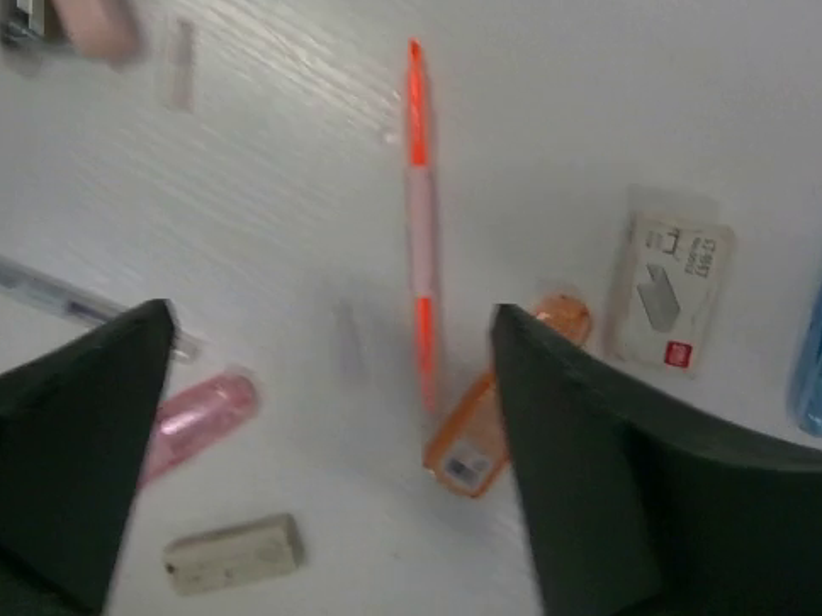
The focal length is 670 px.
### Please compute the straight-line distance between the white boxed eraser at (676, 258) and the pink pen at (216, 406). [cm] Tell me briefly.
From the white boxed eraser at (676, 258) to the pink pen at (216, 406) it is 18.0 cm.

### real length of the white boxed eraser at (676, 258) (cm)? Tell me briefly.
The overall length of the white boxed eraser at (676, 258) works out to 5.2 cm.

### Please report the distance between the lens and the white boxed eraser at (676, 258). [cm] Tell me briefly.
The z-distance from the camera to the white boxed eraser at (676, 258) is 22.6 cm.

